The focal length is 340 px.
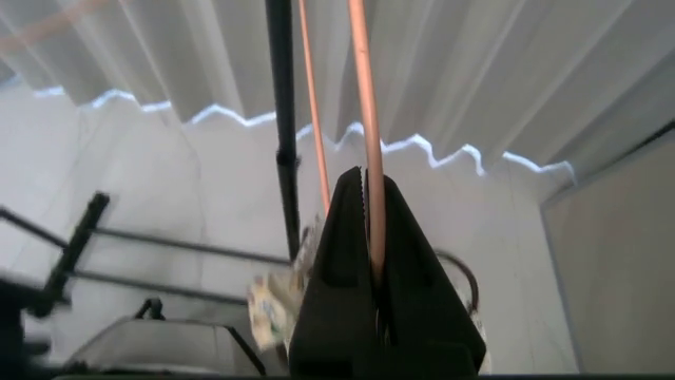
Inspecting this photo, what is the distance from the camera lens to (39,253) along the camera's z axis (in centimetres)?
103.8

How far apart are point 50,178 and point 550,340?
1.736 meters

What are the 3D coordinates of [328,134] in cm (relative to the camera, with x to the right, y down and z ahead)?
(-2.2, -21.2, 130.1)

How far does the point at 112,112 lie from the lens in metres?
1.304

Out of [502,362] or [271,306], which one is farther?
[502,362]

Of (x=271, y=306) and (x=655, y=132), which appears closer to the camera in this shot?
(x=271, y=306)

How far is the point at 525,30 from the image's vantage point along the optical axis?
842mm

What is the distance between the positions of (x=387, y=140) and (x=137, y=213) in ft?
2.995

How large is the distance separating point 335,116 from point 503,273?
78.3 cm

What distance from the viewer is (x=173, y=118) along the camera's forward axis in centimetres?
131.6

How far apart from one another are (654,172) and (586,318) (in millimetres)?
455

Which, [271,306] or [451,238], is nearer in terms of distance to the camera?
[271,306]

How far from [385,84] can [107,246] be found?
102.1 centimetres

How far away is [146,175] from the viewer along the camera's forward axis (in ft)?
3.927

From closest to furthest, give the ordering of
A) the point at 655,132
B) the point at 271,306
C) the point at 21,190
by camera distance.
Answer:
the point at 271,306, the point at 655,132, the point at 21,190

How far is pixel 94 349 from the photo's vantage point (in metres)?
0.705

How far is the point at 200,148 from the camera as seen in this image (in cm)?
126.7

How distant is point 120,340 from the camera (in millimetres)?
715

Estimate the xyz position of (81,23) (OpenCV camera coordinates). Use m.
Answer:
(-0.804, -0.530, 1.072)

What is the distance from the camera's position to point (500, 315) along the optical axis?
107.7 centimetres

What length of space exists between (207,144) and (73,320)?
2.245 ft

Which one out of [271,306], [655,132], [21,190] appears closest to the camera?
[271,306]

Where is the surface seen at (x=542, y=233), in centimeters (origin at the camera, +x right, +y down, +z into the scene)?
(74.8, 15.7, 121.0)
